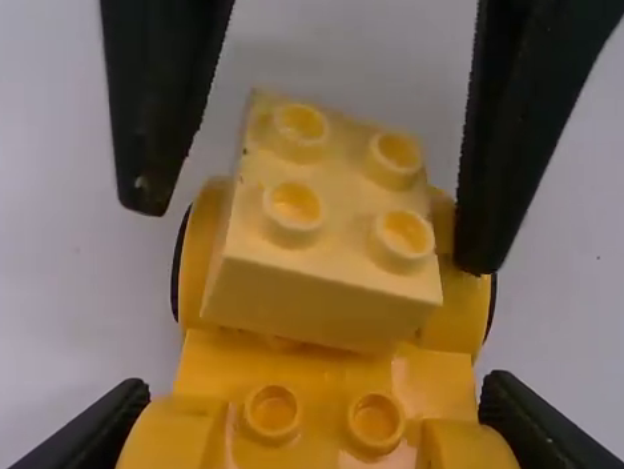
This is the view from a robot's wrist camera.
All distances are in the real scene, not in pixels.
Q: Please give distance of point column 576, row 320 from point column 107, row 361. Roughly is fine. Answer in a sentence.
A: The distance separating point column 576, row 320 and point column 107, row 361 is roughly 4 inches.
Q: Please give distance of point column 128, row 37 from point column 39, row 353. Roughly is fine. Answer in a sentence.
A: The distance separating point column 128, row 37 and point column 39, row 353 is roughly 3 inches.
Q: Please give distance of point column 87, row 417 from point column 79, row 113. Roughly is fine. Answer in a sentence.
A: The distance separating point column 87, row 417 and point column 79, row 113 is roughly 4 inches.
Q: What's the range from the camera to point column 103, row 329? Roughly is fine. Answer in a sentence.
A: Relative to the camera, point column 103, row 329 sits at a depth of 5 inches.
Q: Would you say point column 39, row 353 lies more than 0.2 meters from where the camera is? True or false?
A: False
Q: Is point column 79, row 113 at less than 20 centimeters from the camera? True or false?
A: True
